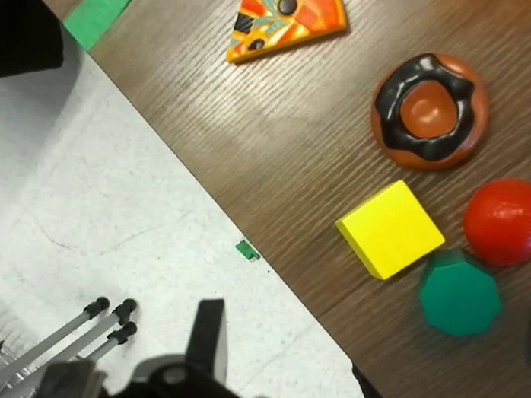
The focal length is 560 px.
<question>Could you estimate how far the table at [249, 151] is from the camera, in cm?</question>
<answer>33.4 centimeters.</answer>
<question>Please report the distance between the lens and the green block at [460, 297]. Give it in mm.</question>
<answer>283 millimeters.</answer>
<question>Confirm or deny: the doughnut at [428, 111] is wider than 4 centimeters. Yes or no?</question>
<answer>Yes.</answer>
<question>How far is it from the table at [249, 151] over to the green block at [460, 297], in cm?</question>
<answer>14.7 centimeters.</answer>
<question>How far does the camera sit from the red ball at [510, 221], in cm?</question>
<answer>27.4 centimeters.</answer>
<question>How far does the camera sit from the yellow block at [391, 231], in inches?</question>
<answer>11.7 inches.</answer>
